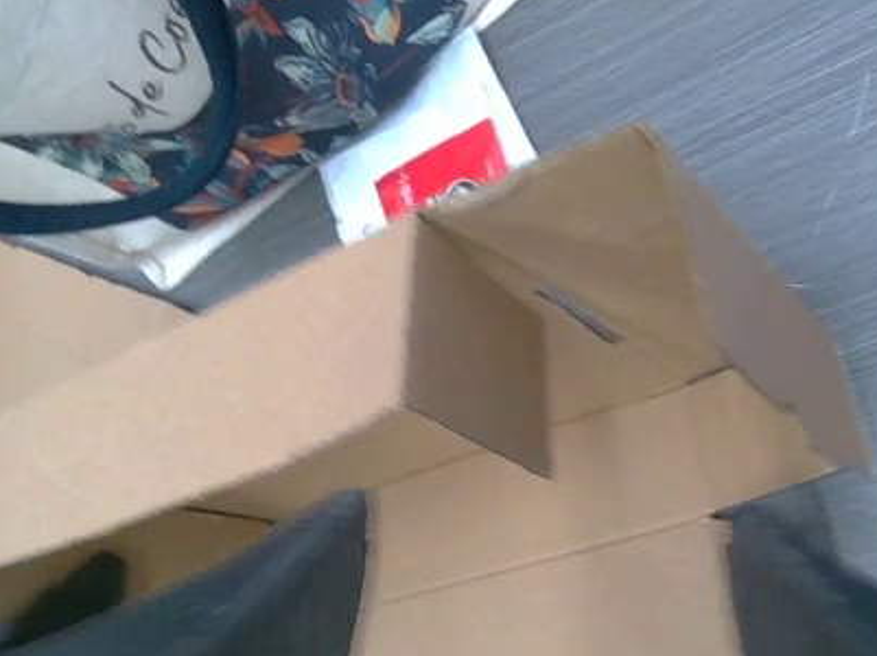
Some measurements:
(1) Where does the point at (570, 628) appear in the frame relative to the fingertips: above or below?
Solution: In the frame, the point at (570, 628) is below the fingertips.
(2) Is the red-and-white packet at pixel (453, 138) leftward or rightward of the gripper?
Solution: That's left.
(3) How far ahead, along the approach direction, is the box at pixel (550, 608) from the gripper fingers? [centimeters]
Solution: About 10.0 centimeters.
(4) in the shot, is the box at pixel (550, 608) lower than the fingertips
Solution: Yes.
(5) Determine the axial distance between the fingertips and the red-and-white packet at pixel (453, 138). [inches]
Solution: 12.5 inches or so.
